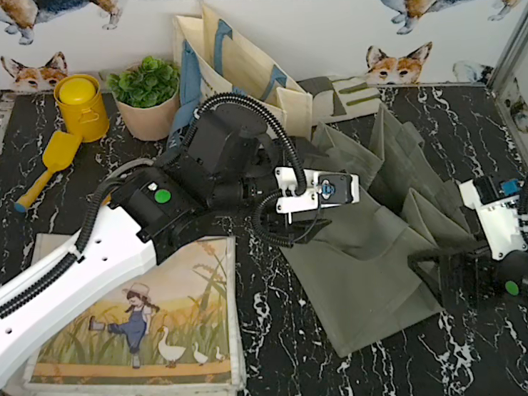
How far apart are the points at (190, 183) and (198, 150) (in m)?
0.036
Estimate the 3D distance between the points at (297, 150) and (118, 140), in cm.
62.0
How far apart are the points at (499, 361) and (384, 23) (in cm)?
67.5
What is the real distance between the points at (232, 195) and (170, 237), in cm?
9.6
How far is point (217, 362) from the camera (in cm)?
80.7
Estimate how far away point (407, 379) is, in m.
0.837
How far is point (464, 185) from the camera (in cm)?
61.6
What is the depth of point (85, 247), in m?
0.473
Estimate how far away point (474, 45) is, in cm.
120.2
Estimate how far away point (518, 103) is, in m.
1.219
